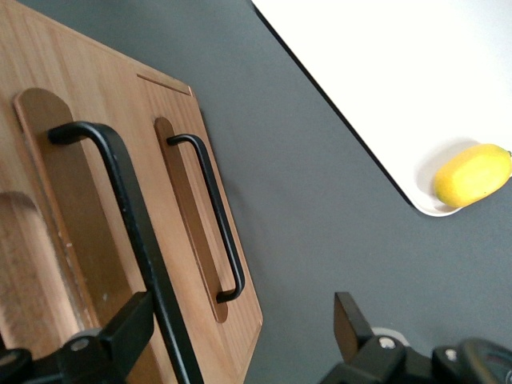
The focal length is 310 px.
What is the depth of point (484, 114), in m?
0.348
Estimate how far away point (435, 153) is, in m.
0.364
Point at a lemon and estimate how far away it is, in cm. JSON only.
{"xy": [478, 171], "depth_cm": 31.9}
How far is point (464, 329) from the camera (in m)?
0.393
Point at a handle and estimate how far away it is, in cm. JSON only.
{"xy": [225, 296], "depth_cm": 30.4}
